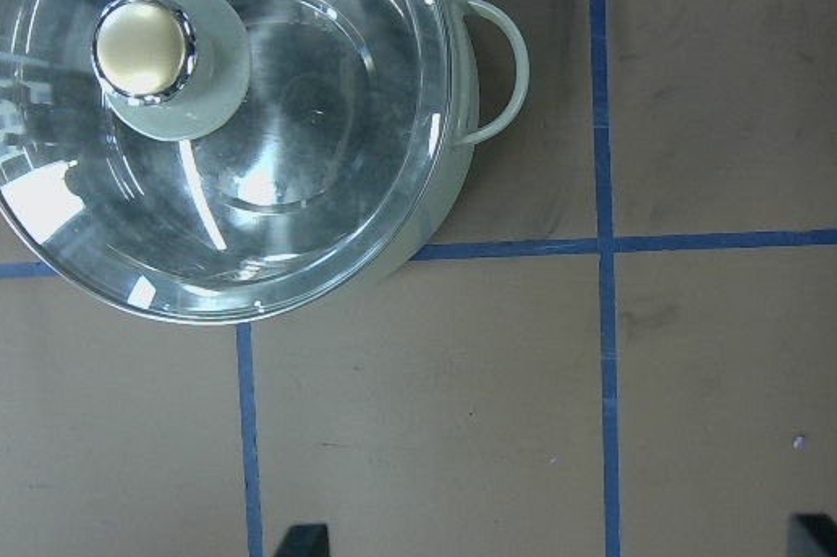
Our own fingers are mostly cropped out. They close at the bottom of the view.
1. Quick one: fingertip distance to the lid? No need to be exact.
250 mm.
